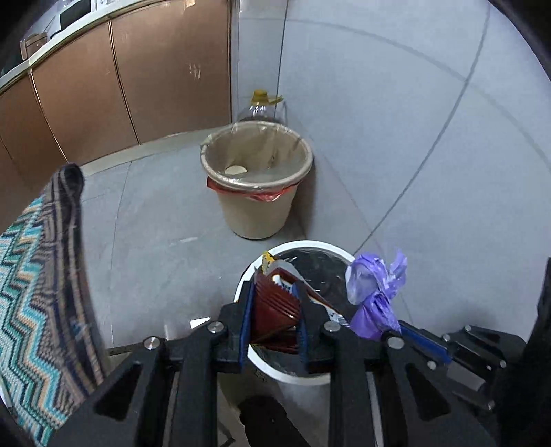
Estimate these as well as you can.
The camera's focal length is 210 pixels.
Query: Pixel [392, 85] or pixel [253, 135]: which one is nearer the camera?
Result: pixel [392, 85]
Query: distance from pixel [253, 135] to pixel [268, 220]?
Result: 25.0 cm
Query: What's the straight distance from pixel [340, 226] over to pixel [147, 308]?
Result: 57.1 cm
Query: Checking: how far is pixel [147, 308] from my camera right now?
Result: 50.8 cm
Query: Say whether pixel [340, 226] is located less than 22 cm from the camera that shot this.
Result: no
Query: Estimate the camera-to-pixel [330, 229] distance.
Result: 50.6 cm
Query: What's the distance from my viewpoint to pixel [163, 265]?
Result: 58.7 cm
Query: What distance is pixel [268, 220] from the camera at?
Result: 56.8 cm
